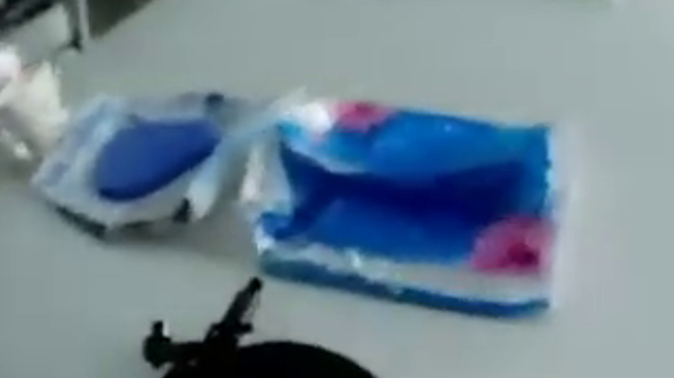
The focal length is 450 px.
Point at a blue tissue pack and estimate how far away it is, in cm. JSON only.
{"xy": [408, 205], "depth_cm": 19.4}
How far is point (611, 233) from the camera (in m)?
0.169
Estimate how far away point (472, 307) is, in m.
0.162
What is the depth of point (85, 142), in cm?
29.3
